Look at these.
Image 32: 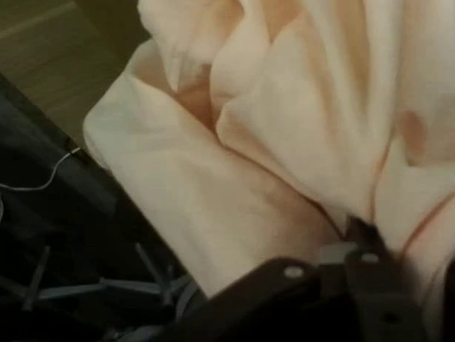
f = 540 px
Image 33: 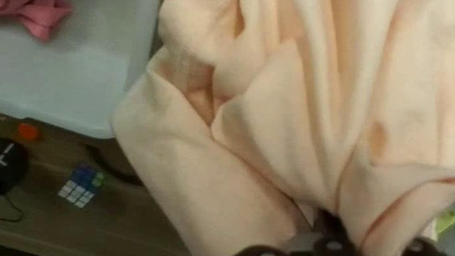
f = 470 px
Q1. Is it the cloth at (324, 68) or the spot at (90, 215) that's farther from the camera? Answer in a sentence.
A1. It would be the spot at (90, 215).

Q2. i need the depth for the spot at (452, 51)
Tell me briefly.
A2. Estimated at 0.136 m.

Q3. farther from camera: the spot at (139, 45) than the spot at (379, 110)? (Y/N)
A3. Y

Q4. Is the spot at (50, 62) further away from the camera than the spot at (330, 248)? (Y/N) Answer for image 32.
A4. Y

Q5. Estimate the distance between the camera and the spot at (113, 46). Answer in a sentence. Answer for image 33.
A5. Its depth is about 0.485 m.

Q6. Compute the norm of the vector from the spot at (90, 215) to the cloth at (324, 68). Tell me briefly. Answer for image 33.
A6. Around 1.033 m, point to point.

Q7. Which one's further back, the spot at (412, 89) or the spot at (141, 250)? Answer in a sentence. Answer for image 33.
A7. The spot at (141, 250) lies farther out.

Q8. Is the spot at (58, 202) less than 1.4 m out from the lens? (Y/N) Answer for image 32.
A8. N

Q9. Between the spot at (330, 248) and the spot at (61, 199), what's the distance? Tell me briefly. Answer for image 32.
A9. 2.412 m or so.

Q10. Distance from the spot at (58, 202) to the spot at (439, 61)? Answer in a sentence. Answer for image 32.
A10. It's about 2.447 m.

